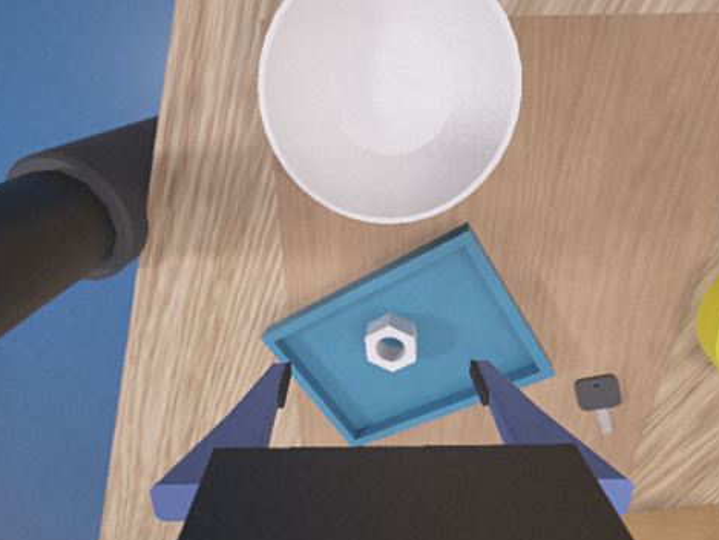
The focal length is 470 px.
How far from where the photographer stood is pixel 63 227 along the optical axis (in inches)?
10.23

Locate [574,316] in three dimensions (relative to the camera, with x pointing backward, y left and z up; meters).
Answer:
(-0.300, -0.138, -0.030)

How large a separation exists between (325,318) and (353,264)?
0.046 metres

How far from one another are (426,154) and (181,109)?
0.149 metres

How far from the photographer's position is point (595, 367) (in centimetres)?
31.5

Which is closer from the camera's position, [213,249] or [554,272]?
[554,272]

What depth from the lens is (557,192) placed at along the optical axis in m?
0.266

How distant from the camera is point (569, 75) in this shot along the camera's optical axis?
23.9 centimetres

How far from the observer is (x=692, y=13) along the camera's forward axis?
21.9 centimetres

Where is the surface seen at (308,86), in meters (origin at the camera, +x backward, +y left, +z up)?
(-0.249, 0.027, 0.098)

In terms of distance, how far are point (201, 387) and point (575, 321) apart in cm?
28.9

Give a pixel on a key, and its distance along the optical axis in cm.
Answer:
[598, 396], 32.2 cm

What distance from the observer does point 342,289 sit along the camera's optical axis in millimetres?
314

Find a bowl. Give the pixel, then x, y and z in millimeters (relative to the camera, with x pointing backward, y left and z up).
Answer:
[390, 91], at (-252, -17, 97)

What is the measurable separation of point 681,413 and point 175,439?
1.321 feet

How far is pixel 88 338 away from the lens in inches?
63.39

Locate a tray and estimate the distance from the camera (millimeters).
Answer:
[446, 338], 319 millimeters

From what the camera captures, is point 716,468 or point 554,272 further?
point 716,468

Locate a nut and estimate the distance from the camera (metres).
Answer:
[388, 352], 0.324 metres

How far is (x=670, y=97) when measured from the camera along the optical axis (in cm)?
23.6
